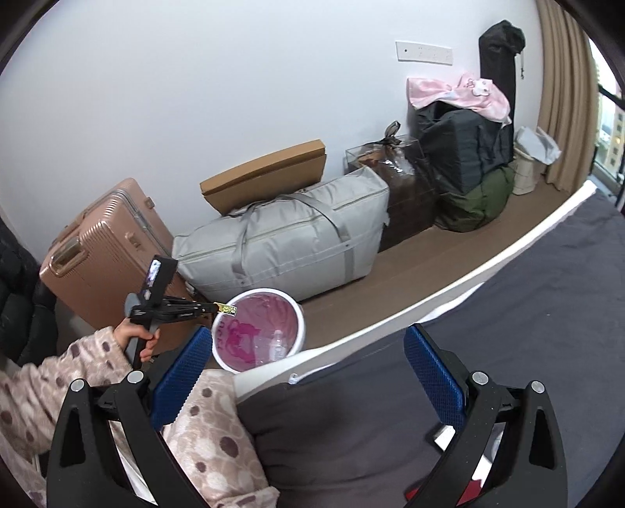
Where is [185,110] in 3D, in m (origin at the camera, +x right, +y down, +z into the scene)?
(-0.388, -0.481, 0.582)

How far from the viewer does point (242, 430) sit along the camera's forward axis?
25.8cm

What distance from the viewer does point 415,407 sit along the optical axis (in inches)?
9.25

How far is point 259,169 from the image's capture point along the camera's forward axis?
24.48 inches

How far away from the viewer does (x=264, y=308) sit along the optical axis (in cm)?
72.2

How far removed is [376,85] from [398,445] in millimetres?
1042

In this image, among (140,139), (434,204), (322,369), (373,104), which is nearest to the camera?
(322,369)

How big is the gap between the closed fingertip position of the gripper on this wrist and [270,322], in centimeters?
68.0

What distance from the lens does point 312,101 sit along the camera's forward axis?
0.71 metres

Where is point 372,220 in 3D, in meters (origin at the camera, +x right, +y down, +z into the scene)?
(0.194, -0.127, 0.704)

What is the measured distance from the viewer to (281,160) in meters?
0.62

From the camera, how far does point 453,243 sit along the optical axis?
38.72 inches

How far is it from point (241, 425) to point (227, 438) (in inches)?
1.28

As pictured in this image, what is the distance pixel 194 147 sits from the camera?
0.68m

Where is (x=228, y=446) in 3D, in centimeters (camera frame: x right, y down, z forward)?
(-10.0, 23.3, 22.6)

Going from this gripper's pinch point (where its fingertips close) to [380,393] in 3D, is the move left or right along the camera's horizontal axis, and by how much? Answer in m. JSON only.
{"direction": "right", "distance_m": 0.086}

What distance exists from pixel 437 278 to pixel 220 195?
2.836ft

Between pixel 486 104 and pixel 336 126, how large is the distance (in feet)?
2.15

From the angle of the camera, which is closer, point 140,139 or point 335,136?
point 140,139

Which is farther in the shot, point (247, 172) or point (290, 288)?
point (290, 288)

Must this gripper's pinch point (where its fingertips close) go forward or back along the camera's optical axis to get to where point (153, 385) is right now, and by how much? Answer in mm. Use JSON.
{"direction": "back", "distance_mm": 66}

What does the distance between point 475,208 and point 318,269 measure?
782 millimetres

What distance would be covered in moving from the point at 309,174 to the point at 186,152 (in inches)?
16.78

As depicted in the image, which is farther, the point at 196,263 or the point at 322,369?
the point at 196,263

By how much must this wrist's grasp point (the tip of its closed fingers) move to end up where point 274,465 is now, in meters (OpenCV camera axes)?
(-0.044, 0.224, 0.095)

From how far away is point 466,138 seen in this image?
0.69 m

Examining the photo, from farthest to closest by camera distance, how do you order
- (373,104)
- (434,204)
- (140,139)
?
(434,204), (373,104), (140,139)
